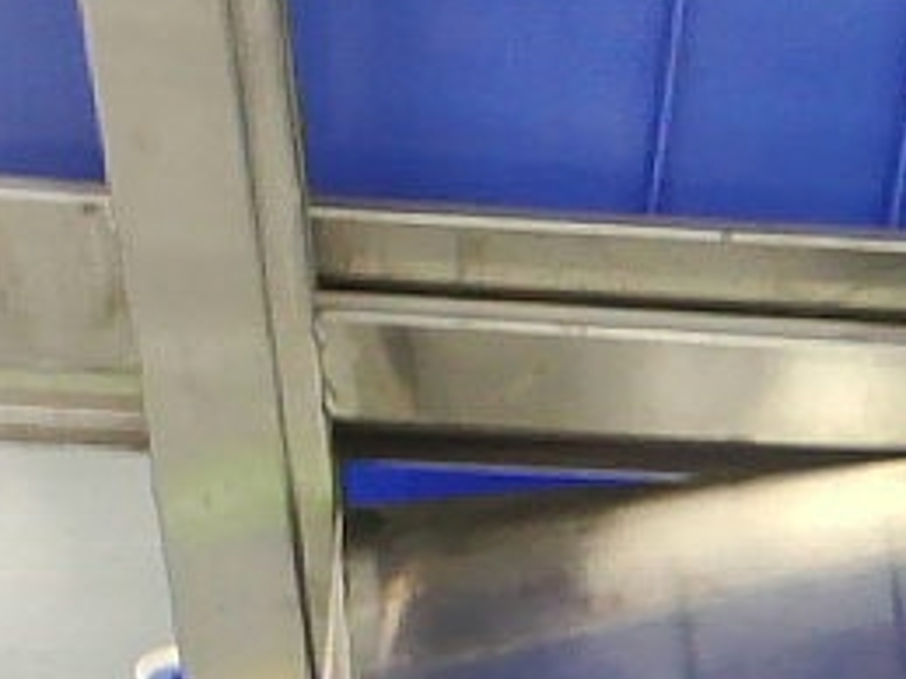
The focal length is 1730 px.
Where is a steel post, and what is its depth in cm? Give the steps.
Position in the image: (204, 204)
Edges: (131, 312), (311, 292)
Size in pixels = sqrt((311 - 131)^2 + (312 - 292)^2) = 181 px
Physical size: about 6.5 cm
Depth = focal length * physical size / size in pixels = 1730 * 6.5 / 181 = 62.1 cm
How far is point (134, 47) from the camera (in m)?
0.595
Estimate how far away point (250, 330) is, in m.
0.625
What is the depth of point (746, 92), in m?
0.680
